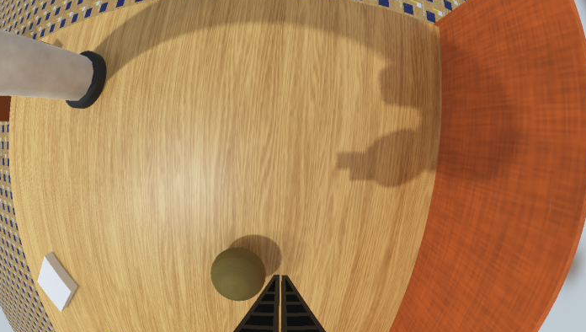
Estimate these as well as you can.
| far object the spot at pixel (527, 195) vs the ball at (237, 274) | The ball at (237, 274). |
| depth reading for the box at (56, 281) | 26.0 cm. |
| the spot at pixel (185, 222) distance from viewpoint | 28.1 cm. |
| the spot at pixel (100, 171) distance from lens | 26.7 cm. |
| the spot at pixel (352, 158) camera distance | 28.1 cm. |
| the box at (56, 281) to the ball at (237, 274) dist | 43.2 cm. |
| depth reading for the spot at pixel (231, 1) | 25.1 cm. |
